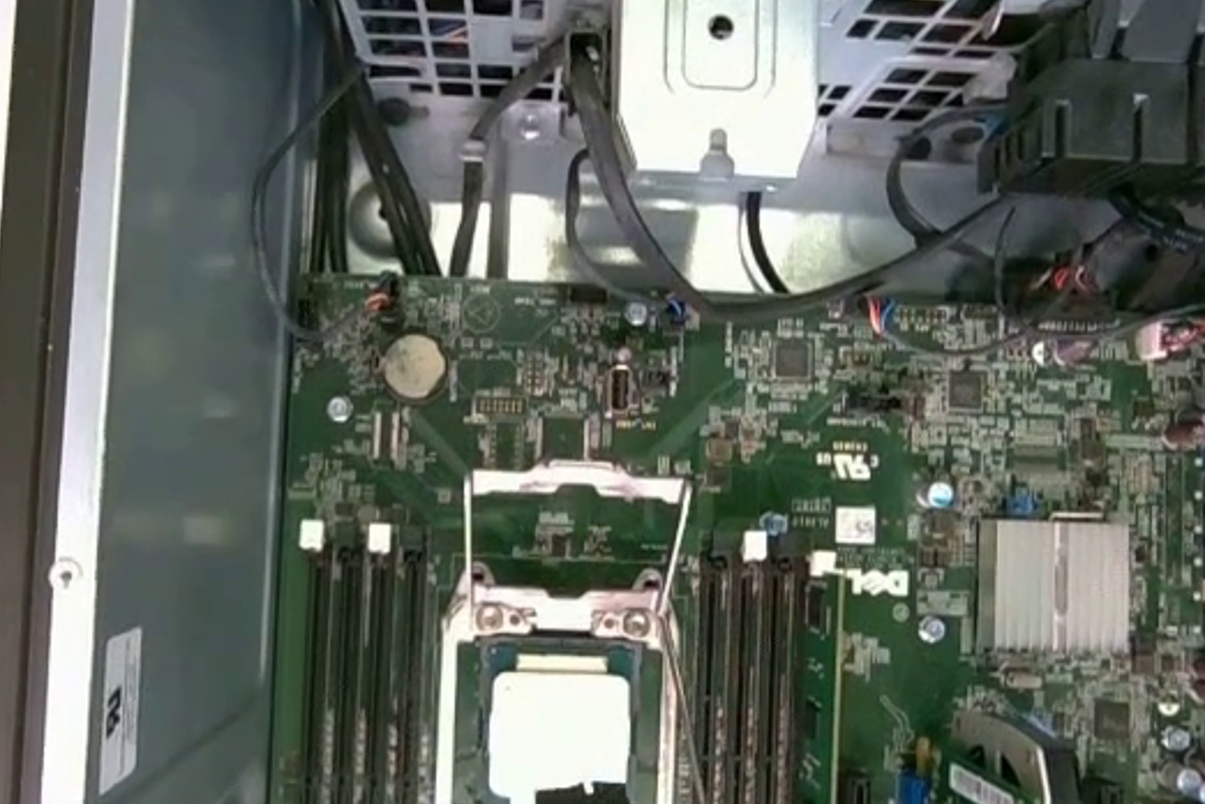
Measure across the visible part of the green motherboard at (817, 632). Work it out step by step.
Physical size ≈ 29.7 cm
Edges: (282, 582), (1188, 667)
Size in pixels = √((1188 − 282)² + (667 − 582)²) = 910 px
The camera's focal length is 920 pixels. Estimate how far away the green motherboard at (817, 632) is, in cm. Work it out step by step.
Distance from the camera = focal length × physical size ÷ size in pixels = 920 × 29.7 ÷ 910 = 30.0 cm
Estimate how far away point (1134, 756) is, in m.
0.296
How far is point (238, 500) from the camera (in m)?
0.253
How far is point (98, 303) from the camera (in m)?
0.145
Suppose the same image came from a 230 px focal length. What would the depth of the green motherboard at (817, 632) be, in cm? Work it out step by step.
Distance from the camera = focal length × physical size ÷ size in pixels = 230 × 29.7 ÷ 910 = 7.5 cm
